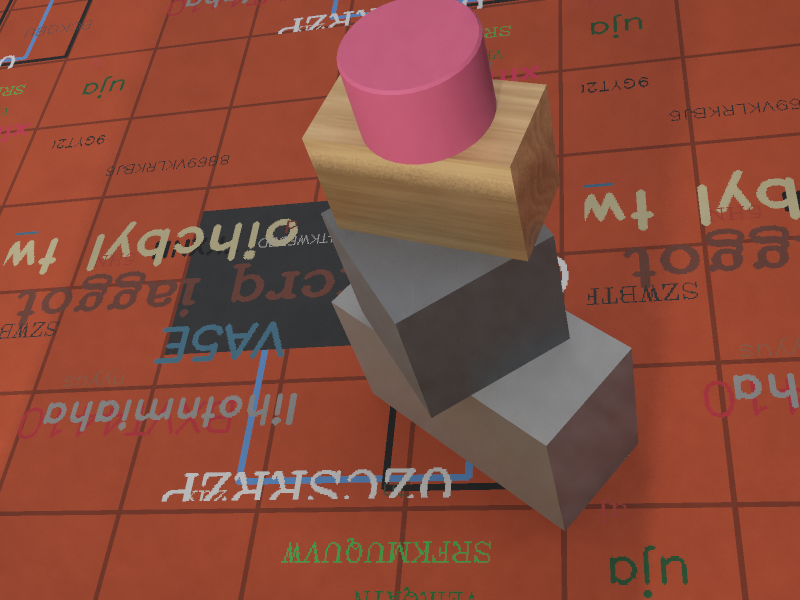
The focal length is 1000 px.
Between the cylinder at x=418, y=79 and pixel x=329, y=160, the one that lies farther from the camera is pixel x=329, y=160.
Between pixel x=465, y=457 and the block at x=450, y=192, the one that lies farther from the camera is pixel x=465, y=457.
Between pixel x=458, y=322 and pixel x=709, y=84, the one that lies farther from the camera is pixel x=709, y=84.
